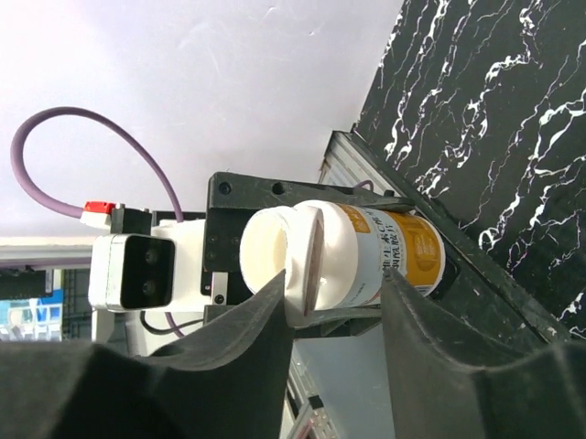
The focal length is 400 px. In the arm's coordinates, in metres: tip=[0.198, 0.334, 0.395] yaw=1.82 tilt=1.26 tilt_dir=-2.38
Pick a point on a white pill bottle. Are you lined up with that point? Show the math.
White pill bottle: pixel (370, 240)
Spot straight below the gripper: (338, 274)
Gap right in the picture ≈ -0.009 m, after correcting for the viewing angle (in raw pixels, the point is right of the landing spot)
Gap up in the picture ≈ 0.015 m
Picture right, in the arm's axes = (cos(yaw), sin(yaw)) = (cos(1.82), sin(1.82)) = (-0.247, 0.969)
Picture up, in the arm's axes = (-sin(yaw), cos(yaw)) = (-0.969, -0.247)
Move = gap right · picture right + gap up · picture up = -0.009 · (-0.247, 0.969) + 0.015 · (-0.969, -0.247) = (-0.012, -0.012) m
New position = tip + move = (0.198, 0.334) + (-0.012, -0.012) = (0.186, 0.322) m
Distance to move = √((-0.012)² + (-0.012)²) = 0.017 m
Lined up (within 0.02 m)? 0.017 < 0.02, so yes
